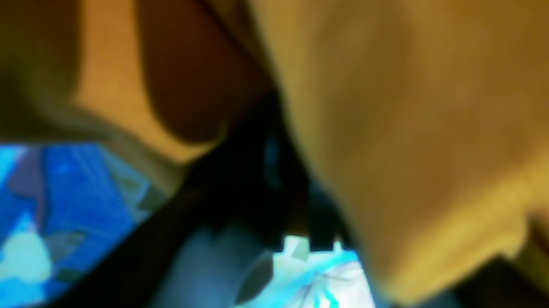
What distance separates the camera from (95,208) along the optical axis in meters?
0.088

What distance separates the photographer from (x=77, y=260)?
90mm

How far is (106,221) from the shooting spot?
9.0cm

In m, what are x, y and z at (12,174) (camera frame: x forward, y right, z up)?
(0.080, -0.050, -0.004)

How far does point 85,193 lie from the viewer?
8.6cm

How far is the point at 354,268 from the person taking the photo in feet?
0.434

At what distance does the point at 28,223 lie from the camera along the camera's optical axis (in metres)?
0.084

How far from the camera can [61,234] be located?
0.087m

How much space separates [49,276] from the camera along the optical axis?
0.089 metres

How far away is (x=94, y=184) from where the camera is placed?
86mm
